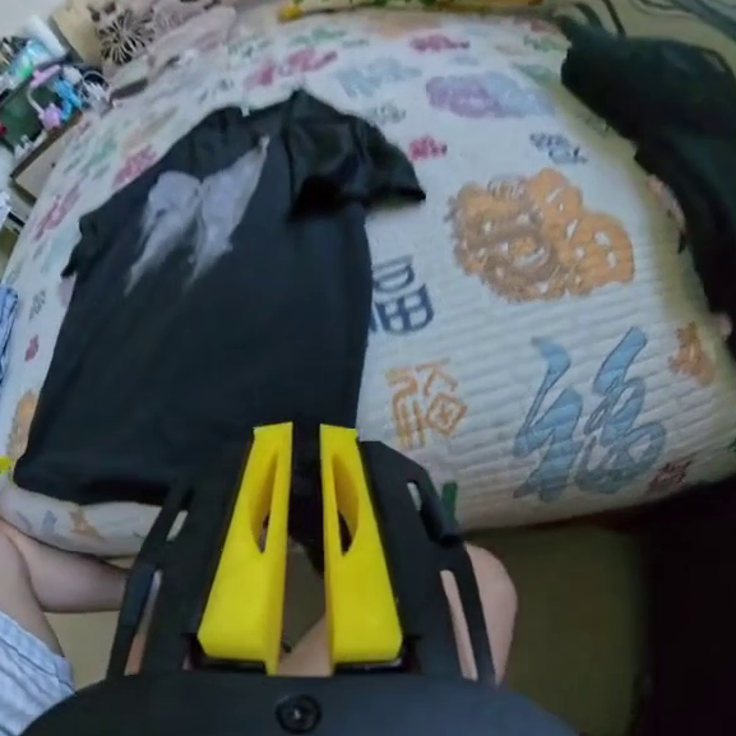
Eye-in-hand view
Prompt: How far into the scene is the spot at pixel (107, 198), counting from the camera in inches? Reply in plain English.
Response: 22.9 inches.

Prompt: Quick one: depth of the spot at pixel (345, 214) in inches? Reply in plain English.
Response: It's about 15.2 inches away.

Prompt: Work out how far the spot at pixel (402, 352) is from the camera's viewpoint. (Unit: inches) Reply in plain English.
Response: It's roughly 12.4 inches from the lens.

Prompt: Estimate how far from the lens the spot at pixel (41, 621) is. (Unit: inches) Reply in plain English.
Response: 10.8 inches from the camera.

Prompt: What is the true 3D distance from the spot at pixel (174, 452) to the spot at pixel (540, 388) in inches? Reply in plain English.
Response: 13.6 inches

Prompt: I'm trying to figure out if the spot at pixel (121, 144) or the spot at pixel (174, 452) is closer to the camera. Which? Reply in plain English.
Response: It looks like the spot at pixel (174, 452) is nearer.

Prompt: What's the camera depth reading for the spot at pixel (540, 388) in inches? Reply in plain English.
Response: 11.3 inches or so.

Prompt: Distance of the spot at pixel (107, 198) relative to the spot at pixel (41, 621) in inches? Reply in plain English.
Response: Roughly 30.5 inches.

